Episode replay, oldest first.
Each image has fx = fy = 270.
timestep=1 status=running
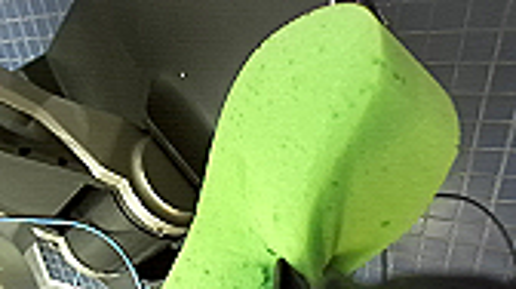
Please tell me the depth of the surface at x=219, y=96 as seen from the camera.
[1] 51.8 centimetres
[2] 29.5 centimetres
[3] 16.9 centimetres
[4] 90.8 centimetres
2
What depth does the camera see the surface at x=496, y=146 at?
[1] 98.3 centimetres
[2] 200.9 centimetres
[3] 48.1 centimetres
3
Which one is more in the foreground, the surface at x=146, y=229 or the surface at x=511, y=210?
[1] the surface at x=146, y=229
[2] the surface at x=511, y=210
1
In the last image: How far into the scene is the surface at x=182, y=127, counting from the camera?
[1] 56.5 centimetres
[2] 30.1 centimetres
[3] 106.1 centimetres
2
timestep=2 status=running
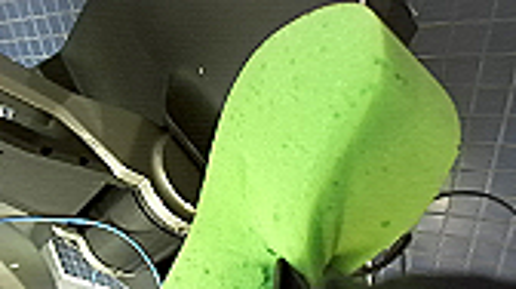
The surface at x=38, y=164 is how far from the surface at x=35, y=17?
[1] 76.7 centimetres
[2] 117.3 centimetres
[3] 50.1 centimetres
1
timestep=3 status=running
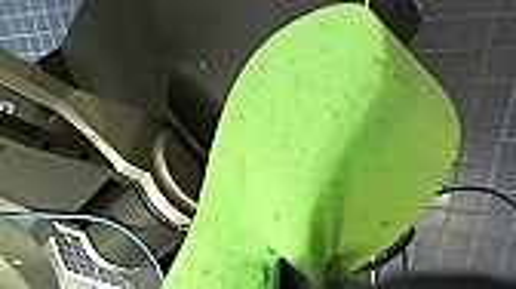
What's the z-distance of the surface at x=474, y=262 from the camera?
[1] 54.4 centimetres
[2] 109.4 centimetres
1
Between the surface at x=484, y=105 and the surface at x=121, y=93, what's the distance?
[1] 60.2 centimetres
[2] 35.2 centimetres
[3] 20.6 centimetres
1
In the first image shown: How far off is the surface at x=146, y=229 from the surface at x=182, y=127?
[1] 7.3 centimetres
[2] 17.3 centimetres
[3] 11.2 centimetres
3
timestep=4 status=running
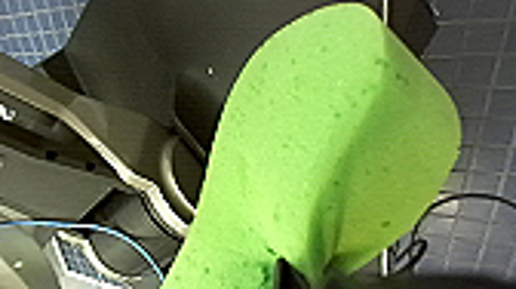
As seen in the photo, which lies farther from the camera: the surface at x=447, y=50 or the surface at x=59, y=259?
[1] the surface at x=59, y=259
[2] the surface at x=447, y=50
1
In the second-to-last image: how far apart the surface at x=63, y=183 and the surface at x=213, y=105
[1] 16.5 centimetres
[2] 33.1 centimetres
1
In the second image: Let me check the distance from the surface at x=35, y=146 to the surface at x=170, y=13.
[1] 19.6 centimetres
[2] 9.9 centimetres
1
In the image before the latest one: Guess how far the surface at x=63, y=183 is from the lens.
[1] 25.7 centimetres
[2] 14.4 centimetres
1
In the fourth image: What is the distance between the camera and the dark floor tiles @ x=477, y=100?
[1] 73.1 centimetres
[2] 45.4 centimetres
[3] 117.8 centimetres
2
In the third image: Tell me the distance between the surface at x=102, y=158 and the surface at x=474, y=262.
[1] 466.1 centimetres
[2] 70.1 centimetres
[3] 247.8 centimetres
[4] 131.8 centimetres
2
